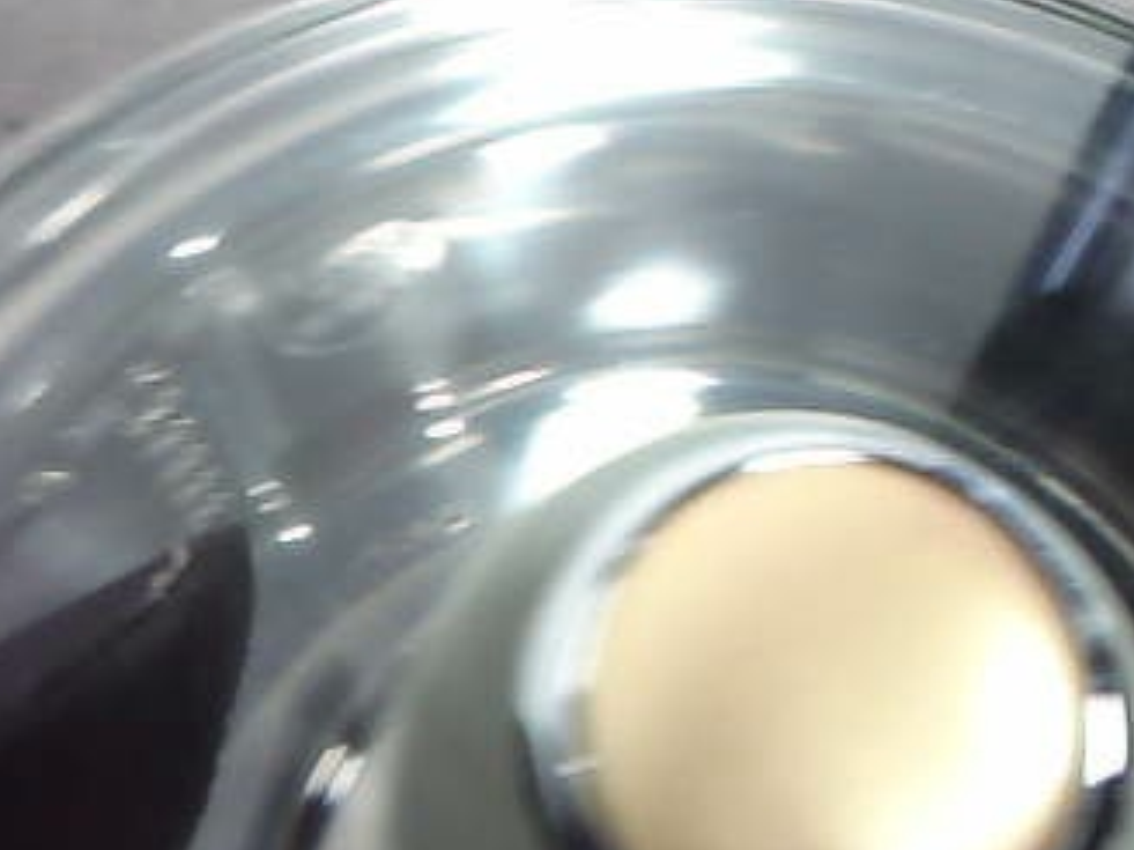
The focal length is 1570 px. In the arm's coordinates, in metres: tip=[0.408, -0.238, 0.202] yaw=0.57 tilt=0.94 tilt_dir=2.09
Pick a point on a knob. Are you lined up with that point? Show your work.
Knob: at (834, 719)
Where the gripper would land if lowered vertically: (787, 570)
Offset right in the image ~ 0.004 m
Offset up in the image ~ -0.013 m
Image right, in the arm's axes = (cos(yaw), sin(yaw)) = (cos(0.57), sin(0.57)) = (0.842, 0.540)
Image up, in the arm's axes = (-sin(yaw), cos(yaw)) = (-0.540, 0.842)
Move = offset right * image right + offset up * image up = 0.004 * (0.842, 0.540) + (-0.013) * (-0.540, 0.842) = (0.010, -0.009) m
Goal = tip + move = (0.408, -0.238) + (0.010, -0.009) = (0.418, -0.247) m
Distance to move = sqrt(0.010**2 + (-0.009)**2) = 0.013 m
Lined up (within 0.02 m)? 0.013 < 0.02, so yes
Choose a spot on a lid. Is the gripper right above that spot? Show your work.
Lid: at (525, 185)
Where the gripper would land if lowered vertically: (787, 570)
Offset right in the image ~ -0.033 m
Offset up in the image ~ 0.080 m
Image right, in the arm's axes = (cos(yaw), sin(yaw)) = (cos(0.57), sin(0.57)) = (0.842, 0.540)
Image up, in the arm's axes = (-sin(yaw), cos(yaw)) = (-0.540, 0.842)
Move = offset right * image right + offset up * image up = -0.033 * (0.842, 0.540) + 0.080 * (-0.540, 0.842) = (-0.071, 0.050) m
Goal = tip + move = (0.408, -0.238) + (-0.071, 0.050) = (0.337, -0.188) m
Distance to move = sqrt((-0.071)**2 + 0.050**2) = 0.087 m
Lined up (within 0.02 m)? 0.087 >= 0.02, so no
